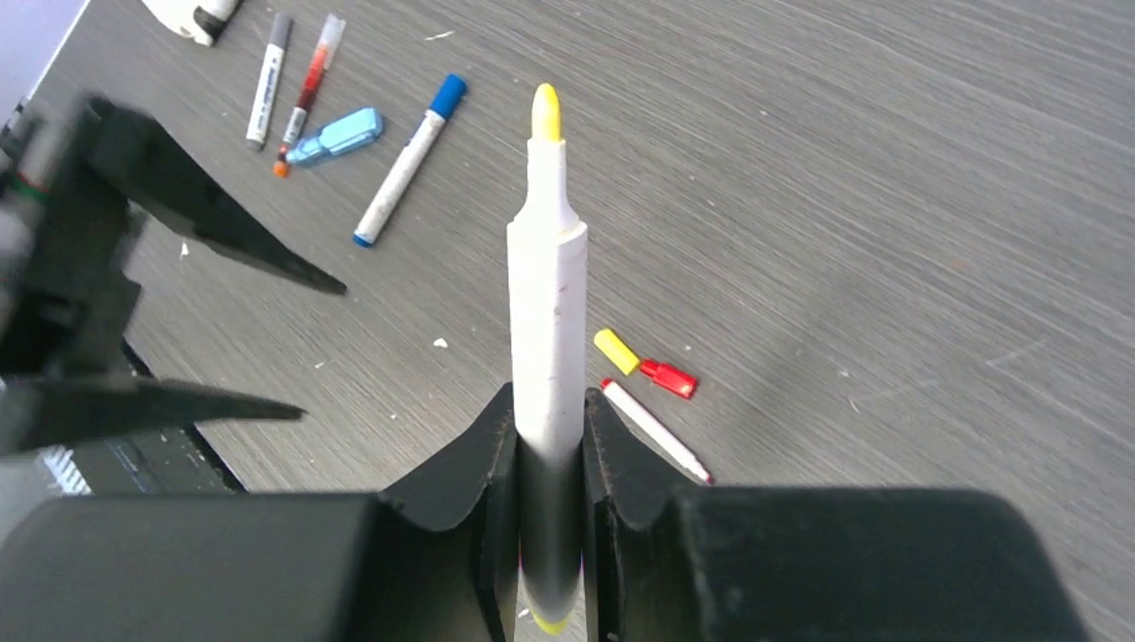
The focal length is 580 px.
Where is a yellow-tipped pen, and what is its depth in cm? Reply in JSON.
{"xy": [545, 103], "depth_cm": 8.6}
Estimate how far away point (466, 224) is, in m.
0.414
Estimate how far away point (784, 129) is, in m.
0.348
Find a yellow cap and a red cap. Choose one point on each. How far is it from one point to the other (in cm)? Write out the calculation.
Yellow cap: pixel (608, 344), depth ~ 36.0 cm
Red cap: pixel (679, 381), depth ~ 33.9 cm
Offset in the image plane ~ 4.5 cm
Depth offset = 36.0 - 33.9 = 2.1 cm
Straight-line distance = sqrt(offset in the image plane**2 + depth offset**2) = sqrt(4.5**2 + 2.1**2) = 5.0 cm
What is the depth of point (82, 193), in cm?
17.9
